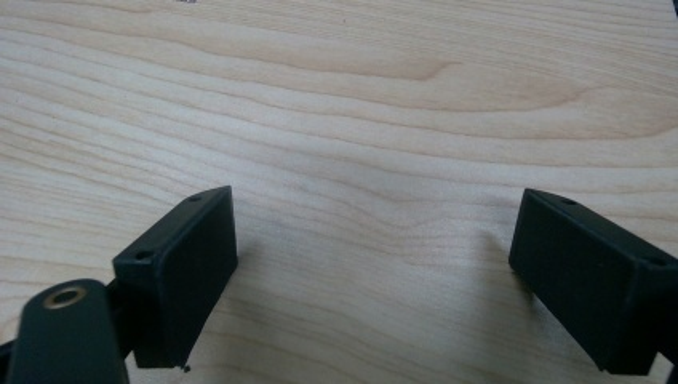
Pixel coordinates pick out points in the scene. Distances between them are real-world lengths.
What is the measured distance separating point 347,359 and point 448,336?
0.04 meters

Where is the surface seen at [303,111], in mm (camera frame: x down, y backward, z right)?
(-35, -152, -15)

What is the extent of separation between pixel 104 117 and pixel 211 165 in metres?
0.06

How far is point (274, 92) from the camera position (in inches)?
6.10

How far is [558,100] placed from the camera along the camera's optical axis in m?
0.15

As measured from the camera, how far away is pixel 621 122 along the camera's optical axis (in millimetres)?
147

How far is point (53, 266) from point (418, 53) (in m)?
0.18

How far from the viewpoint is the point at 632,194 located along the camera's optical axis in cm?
13.7

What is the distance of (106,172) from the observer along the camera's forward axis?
144 mm

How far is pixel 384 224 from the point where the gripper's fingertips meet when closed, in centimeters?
2.5

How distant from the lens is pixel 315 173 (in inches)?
5.60

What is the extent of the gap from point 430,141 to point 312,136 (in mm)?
50

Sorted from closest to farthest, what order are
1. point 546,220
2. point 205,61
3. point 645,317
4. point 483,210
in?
point 645,317, point 546,220, point 483,210, point 205,61

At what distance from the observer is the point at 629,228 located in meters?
0.13

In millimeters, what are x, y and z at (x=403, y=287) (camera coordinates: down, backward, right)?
(35, -128, 24)

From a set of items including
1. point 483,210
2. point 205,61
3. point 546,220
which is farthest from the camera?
point 205,61

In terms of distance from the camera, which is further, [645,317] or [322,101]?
[322,101]

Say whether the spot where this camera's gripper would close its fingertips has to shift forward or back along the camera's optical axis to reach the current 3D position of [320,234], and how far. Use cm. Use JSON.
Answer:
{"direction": "forward", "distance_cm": 2.2}

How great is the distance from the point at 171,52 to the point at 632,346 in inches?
7.61

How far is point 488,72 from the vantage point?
15.7 centimetres

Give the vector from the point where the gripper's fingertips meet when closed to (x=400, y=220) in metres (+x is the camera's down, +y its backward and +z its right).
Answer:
(0.005, -0.023, 0.015)

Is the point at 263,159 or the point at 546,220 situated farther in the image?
the point at 263,159

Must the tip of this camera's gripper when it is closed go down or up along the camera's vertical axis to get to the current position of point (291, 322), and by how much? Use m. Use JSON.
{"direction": "down", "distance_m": 0.041}

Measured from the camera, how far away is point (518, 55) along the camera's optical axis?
16.0cm

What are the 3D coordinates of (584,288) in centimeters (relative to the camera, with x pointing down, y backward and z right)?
(2.2, -7.7, 5.5)

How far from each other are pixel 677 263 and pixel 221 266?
0.10 m
